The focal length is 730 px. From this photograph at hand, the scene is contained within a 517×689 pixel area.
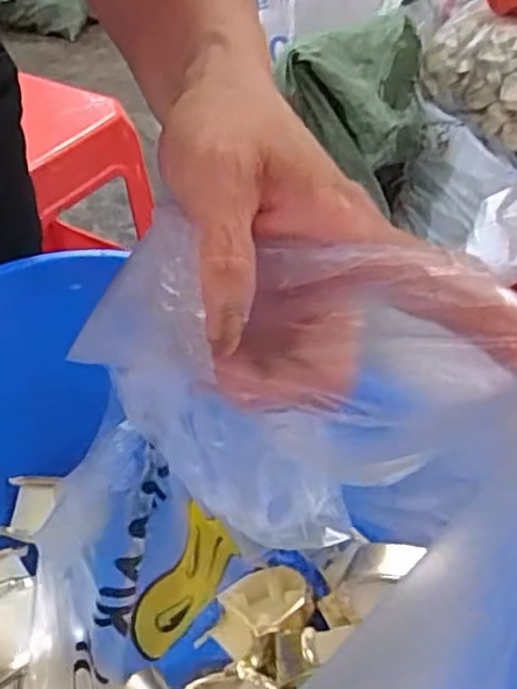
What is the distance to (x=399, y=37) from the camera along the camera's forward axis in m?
1.33

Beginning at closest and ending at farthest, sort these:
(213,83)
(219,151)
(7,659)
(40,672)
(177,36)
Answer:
(219,151), (213,83), (177,36), (40,672), (7,659)

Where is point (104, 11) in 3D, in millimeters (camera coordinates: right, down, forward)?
(-69, -148, 318)

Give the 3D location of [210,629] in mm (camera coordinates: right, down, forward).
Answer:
(-30, 167, 425)

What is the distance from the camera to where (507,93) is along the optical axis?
3.902 feet

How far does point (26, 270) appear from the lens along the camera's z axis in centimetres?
51.9

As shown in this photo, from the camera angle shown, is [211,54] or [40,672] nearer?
[211,54]

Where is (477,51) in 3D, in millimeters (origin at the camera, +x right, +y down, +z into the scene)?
(350, -475, 1234)

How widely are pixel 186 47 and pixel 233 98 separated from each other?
53 mm

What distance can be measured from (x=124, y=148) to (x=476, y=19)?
0.66 meters

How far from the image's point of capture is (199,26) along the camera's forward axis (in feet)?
0.84

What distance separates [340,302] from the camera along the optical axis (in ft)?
0.66

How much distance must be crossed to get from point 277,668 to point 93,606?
0.12 meters

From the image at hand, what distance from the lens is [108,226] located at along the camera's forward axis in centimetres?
167.8

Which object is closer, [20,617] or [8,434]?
[20,617]

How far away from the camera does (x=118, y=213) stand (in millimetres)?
1687

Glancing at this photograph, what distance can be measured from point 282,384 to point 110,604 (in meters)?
0.17

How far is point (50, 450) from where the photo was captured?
52.8 centimetres

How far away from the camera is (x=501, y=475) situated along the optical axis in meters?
0.23

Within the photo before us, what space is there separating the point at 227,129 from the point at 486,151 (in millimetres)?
1154

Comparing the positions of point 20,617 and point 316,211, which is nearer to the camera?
point 316,211

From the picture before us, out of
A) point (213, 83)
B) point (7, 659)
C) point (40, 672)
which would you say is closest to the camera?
point (213, 83)

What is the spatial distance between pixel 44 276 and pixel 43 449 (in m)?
0.13
